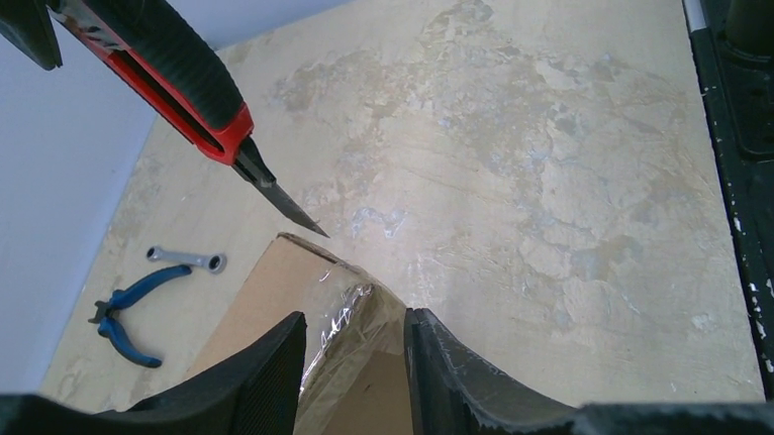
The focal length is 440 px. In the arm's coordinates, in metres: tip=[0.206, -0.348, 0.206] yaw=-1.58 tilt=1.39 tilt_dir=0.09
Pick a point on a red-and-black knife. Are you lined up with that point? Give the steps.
Red-and-black knife: at (135, 32)
Spot straight below the gripper: (501, 406)
Gap right in the picture ~ -0.016 m
Gap up in the picture ~ 0.049 m
Picture right, in the arm's axes = (cos(yaw), sin(yaw)) = (cos(-1.58), sin(-1.58)) = (-0.009, -1.000)
Picture up, in the arm's axes = (-sin(yaw), cos(yaw)) = (1.000, -0.009)
Move = gap right * picture right + gap up * picture up = -0.016 * (-0.009, -1.000) + 0.049 * (1.000, -0.009) = (0.049, 0.016) m
New position = tip + move = (0.206, -0.348) + (0.049, 0.016) = (0.255, -0.332) m
Distance to move = sqrt(0.049**2 + 0.016**2) = 0.052 m
Lined up (within 0.02 m)? 0.052 >= 0.02, so no
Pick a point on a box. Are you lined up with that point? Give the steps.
Box: at (361, 312)
Spot straight below the gripper: (501, 406)
Gap right in the picture ~ -0.005 m
Gap up in the picture ~ 0.006 m
Picture right, in the arm's axes = (cos(yaw), sin(yaw)) = (cos(-1.58), sin(-1.58)) = (-0.009, -1.000)
Picture up, in the arm's axes = (-sin(yaw), cos(yaw)) = (1.000, -0.009)
Move = gap right * picture right + gap up * picture up = -0.005 * (-0.009, -1.000) + 0.006 * (1.000, -0.009) = (0.006, 0.005) m
New position = tip + move = (0.206, -0.348) + (0.006, 0.005) = (0.212, -0.343) m
Distance to move = sqrt(0.006**2 + 0.005**2) = 0.008 m
Lined up (within 0.02 m)? 0.008 < 0.02, so yes
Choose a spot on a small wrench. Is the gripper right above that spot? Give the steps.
Small wrench: at (212, 262)
Spot straight below the gripper: (501, 406)
Gap right in the picture ~ -0.293 m
Gap up in the picture ~ 0.170 m
Picture right, in the arm's axes = (cos(yaw), sin(yaw)) = (cos(-1.58), sin(-1.58)) = (-0.009, -1.000)
Picture up, in the arm's axes = (-sin(yaw), cos(yaw)) = (1.000, -0.009)
Move = gap right * picture right + gap up * picture up = -0.293 * (-0.009, -1.000) + 0.170 * (1.000, -0.009) = (0.173, 0.291) m
New position = tip + move = (0.206, -0.348) + (0.173, 0.291) = (0.379, -0.057) m
Distance to move = sqrt(0.173**2 + 0.291**2) = 0.339 m
Lined up (within 0.02 m)? 0.339 >= 0.02, so no
